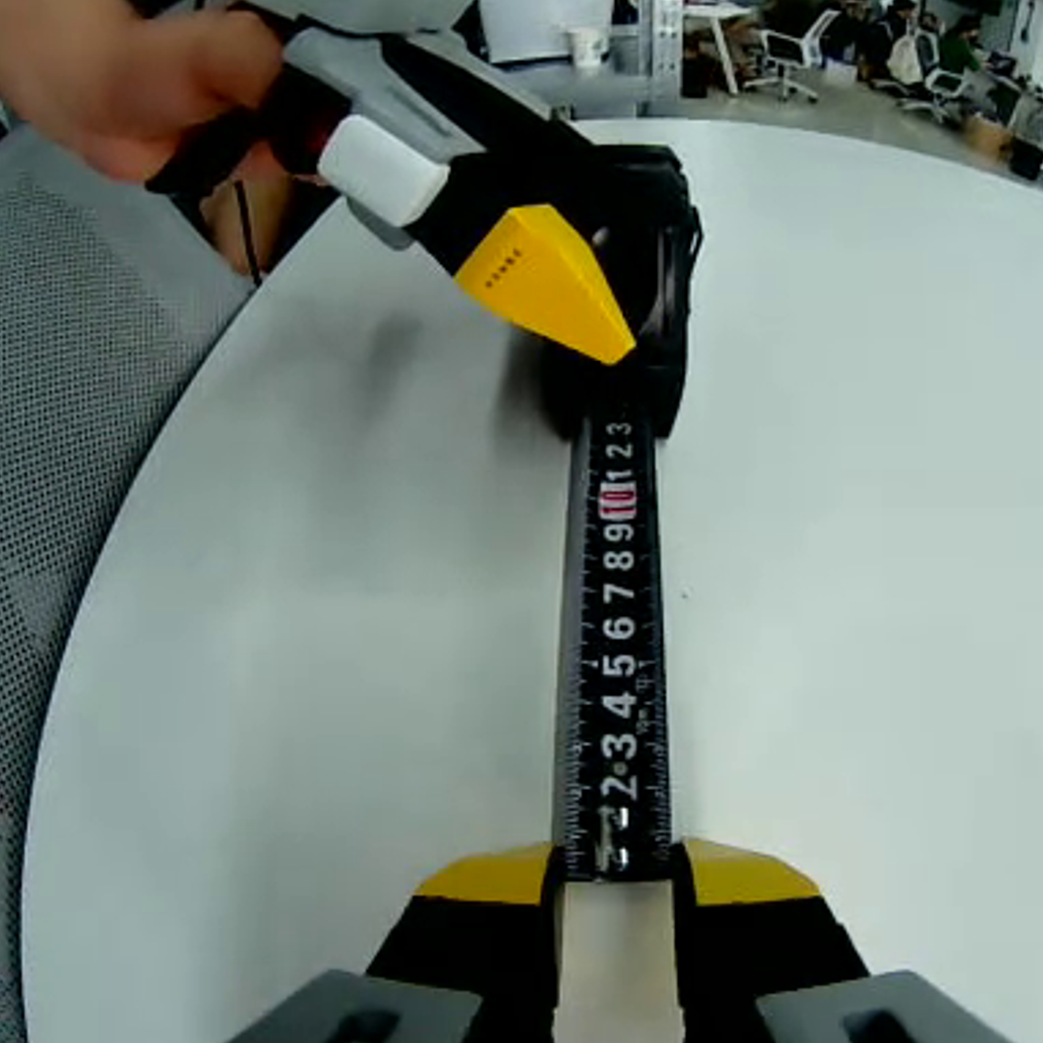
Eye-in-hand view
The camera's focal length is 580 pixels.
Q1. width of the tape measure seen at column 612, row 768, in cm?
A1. 2.4 cm

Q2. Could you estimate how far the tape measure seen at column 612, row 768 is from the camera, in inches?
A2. 4.7 in

